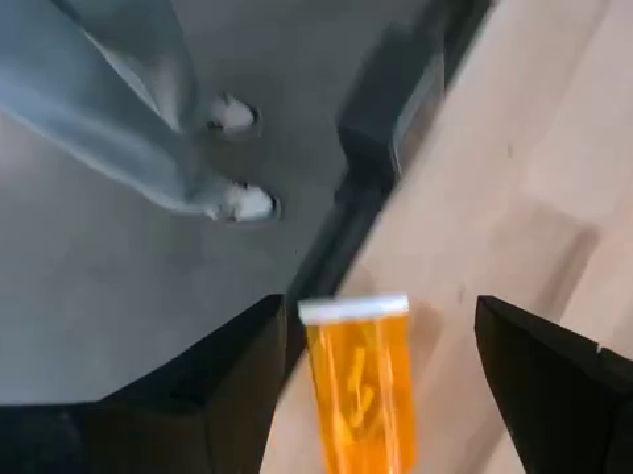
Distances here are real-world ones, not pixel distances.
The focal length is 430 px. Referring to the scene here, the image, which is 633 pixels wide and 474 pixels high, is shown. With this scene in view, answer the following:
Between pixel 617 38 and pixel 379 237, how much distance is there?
5.98 inches

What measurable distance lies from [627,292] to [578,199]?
0.152ft

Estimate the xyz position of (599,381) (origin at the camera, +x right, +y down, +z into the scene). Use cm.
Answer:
(4.2, 2.1, 6.0)

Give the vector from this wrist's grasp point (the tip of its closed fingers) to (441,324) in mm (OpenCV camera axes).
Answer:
(38, 21, 82)

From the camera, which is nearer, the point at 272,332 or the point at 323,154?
the point at 272,332

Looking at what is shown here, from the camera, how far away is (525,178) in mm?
194

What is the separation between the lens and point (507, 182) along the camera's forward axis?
0.20 meters

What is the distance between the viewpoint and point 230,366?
0.07 metres

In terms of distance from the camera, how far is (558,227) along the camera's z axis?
0.19 meters

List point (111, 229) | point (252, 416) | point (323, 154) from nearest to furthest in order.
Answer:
point (252, 416) → point (323, 154) → point (111, 229)

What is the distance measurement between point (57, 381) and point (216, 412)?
91.7cm

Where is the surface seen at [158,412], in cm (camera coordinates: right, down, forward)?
(-1.8, 2.0, 5.0)

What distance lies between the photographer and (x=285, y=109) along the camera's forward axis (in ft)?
2.32

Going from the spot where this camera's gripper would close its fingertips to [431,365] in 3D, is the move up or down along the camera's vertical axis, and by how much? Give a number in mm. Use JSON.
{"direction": "down", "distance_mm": 39}

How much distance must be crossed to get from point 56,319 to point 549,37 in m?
0.92

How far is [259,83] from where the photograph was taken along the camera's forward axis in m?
0.73

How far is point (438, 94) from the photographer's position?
18.5cm

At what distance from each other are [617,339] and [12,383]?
1.01 m

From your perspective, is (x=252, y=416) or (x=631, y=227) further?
(x=631, y=227)

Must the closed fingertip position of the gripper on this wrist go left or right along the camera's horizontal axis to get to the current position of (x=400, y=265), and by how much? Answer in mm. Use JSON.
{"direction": "right", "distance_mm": 21}

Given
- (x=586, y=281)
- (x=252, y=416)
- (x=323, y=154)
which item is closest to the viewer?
(x=252, y=416)

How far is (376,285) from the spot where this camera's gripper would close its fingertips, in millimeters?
91

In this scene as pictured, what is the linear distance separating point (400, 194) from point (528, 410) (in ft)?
0.45

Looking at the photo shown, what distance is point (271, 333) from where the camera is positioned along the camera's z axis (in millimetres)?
89

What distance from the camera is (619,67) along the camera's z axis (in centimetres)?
19.4

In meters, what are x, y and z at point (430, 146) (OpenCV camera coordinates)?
(0.056, -0.044, 0.204)
